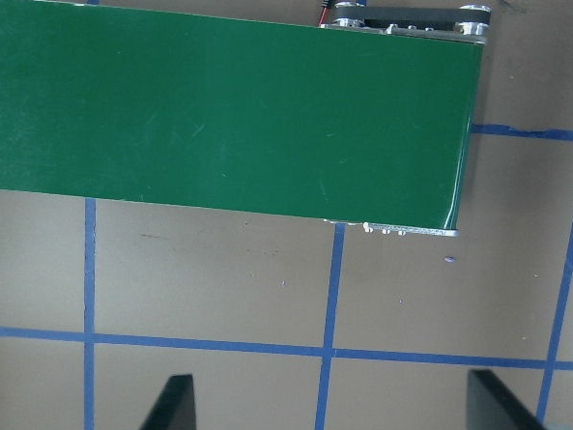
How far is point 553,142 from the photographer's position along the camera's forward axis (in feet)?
1.414

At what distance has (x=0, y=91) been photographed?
0.356 meters

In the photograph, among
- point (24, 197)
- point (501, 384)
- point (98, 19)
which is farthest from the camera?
point (24, 197)

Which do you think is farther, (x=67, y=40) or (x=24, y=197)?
(x=24, y=197)

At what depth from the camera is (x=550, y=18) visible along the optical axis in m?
0.412

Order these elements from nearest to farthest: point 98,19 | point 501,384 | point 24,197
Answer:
1. point 501,384
2. point 98,19
3. point 24,197

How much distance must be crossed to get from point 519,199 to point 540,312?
12.4cm

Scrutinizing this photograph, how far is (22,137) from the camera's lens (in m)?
0.361

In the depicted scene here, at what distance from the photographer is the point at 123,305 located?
1.501 feet

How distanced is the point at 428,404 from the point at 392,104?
324 millimetres

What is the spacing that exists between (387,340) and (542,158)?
239 mm

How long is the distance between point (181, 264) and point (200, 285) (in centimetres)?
2.9

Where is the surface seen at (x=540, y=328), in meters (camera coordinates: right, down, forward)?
(0.267, 0.119, 0.464)

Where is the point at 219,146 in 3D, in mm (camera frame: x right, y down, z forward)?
(-54, -55, 362)

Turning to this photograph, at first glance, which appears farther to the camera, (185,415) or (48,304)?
(48,304)

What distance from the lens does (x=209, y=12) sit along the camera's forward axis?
410 millimetres

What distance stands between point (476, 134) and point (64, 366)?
480 mm

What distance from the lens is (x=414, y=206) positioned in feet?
1.216

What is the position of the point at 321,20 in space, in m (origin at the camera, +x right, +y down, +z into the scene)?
(0.032, -0.178, 0.409)

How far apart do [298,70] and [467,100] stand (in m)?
0.139

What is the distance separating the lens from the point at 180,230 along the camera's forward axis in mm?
445

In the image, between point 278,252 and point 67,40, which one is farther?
point 278,252

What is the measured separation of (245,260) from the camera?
0.450 meters
